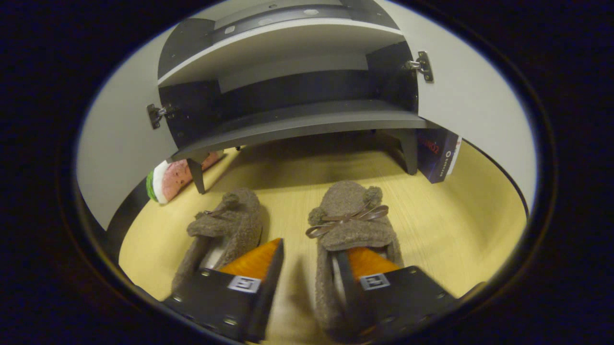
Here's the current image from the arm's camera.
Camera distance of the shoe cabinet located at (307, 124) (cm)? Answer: Approx. 20.3 cm
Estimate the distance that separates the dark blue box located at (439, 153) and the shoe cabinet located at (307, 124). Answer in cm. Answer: Approx. 22.6 cm
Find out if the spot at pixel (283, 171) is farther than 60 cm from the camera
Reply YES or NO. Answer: NO
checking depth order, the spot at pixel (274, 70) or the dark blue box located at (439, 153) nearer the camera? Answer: The dark blue box located at (439, 153)
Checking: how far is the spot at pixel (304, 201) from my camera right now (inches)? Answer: Approx. 9.5 in
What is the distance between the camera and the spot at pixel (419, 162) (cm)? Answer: Approx. 25.0 cm
